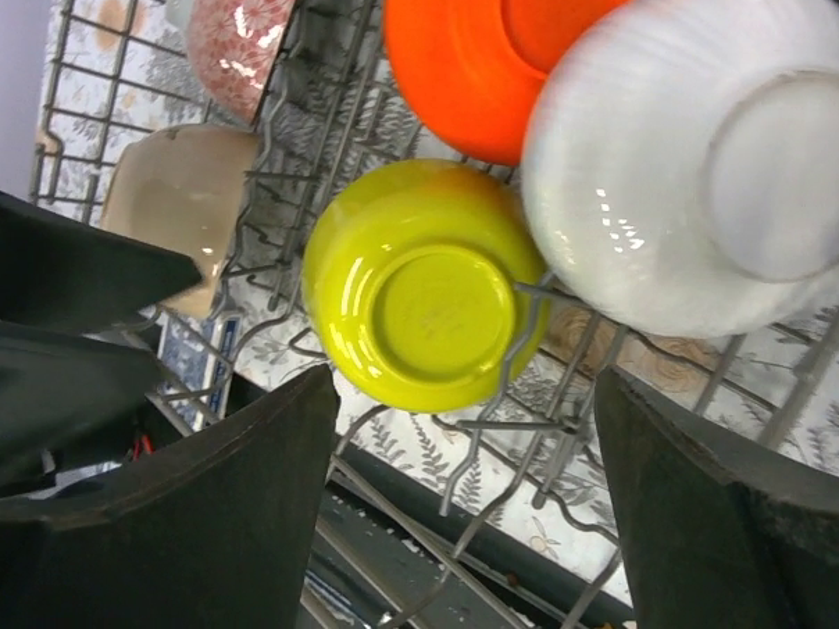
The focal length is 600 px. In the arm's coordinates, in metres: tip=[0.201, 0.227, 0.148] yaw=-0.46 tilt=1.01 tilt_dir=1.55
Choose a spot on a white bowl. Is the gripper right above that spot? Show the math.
White bowl: at (709, 190)
Spot straight below the gripper: (640, 344)
Error right in the image ≈ 0.049 m
Error up in the image ≈ 0.047 m
Image right, in the arm's axes = (cos(yaw), sin(yaw)) = (cos(-0.46), sin(-0.46)) = (0.896, -0.444)
Image up, in the arm's axes = (-sin(yaw), cos(yaw)) = (0.444, 0.896)
Move = error right × image right + error up × image up = 0.049 × (0.896, -0.444) + 0.047 × (0.444, 0.896) = (0.065, 0.020) m
New position = tip + move = (0.201, 0.227) + (0.065, 0.020) = (0.266, 0.247) m
Distance to move = √(0.065² + 0.020²) = 0.068 m
Lined up (within 0.02 m)? 0.068 ≥ 0.02, so no
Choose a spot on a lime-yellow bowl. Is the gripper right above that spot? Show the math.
Lime-yellow bowl: at (422, 253)
Spot straight below the gripper: (640, 344)
Error right in the image ≈ -0.050 m
Error up in the image ≈ 0.036 m
Image right, in the arm's axes = (cos(yaw), sin(yaw)) = (cos(-0.46), sin(-0.46)) = (0.896, -0.444)
Image up, in the arm's axes = (-sin(yaw), cos(yaw)) = (0.444, 0.896)
Move = error right × image right + error up × image up = -0.050 × (0.896, -0.444) + 0.036 × (0.444, 0.896) = (-0.029, 0.054) m
New position = tip + move = (0.201, 0.227) + (-0.029, 0.054) = (0.172, 0.281) m
Distance to move = √((-0.029)² + 0.054²) = 0.061 m
Lined up (within 0.02 m)? 0.061 ≥ 0.02, so no
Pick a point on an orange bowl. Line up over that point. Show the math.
Orange bowl: at (484, 21)
Spot straight below the gripper: (640, 344)
Error right in the image ≈ -0.022 m
Error up in the image ≈ 0.112 m
Image right, in the arm's axes = (cos(yaw), sin(yaw)) = (cos(-0.46), sin(-0.46)) = (0.896, -0.444)
Image up, in the arm's axes = (-sin(yaw), cos(yaw)) = (0.444, 0.896)
Move = error right × image right + error up × image up = -0.022 × (0.896, -0.444) + 0.112 × (0.444, 0.896) = (0.030, 0.110) m
New position = tip + move = (0.201, 0.227) + (0.030, 0.110) = (0.231, 0.337) m
Distance to move = √(0.030² + 0.110²) = 0.114 m
Lined up to begin with (within 0.02 m)? 0.114 ≥ 0.02, so no
